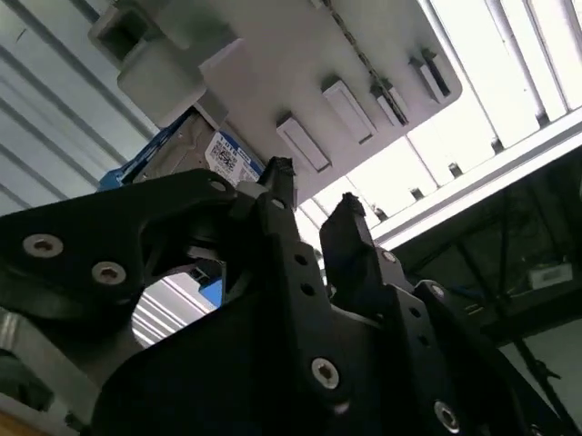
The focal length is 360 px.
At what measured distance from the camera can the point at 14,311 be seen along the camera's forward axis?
60 millimetres

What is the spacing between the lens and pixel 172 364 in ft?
0.202

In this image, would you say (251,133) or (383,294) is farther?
(251,133)

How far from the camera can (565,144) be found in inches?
12.39

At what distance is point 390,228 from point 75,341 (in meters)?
0.338

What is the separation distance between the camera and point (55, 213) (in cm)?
7.2

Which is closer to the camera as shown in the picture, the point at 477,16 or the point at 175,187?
the point at 175,187

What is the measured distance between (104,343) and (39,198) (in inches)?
14.50

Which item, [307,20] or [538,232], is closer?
[307,20]

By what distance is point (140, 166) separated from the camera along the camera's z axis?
0.611ft

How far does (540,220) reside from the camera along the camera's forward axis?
131.0cm

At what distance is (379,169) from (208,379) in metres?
0.298

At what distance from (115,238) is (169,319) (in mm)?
414

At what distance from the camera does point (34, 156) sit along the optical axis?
0.334m

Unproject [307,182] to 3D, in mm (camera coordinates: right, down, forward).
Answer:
(17, -32, 333)

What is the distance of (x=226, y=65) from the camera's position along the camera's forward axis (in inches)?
11.04

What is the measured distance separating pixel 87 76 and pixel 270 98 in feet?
0.499

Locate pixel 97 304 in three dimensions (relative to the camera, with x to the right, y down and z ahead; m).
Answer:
(-0.032, 0.015, 0.060)

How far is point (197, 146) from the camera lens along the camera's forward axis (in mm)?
240

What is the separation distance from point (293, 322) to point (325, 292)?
1.6 centimetres

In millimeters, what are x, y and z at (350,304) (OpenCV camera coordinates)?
(19, 28, 114)

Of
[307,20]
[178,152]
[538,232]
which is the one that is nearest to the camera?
[178,152]

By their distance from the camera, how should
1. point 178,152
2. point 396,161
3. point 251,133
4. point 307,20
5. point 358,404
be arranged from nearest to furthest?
point 358,404 → point 178,152 → point 307,20 → point 251,133 → point 396,161
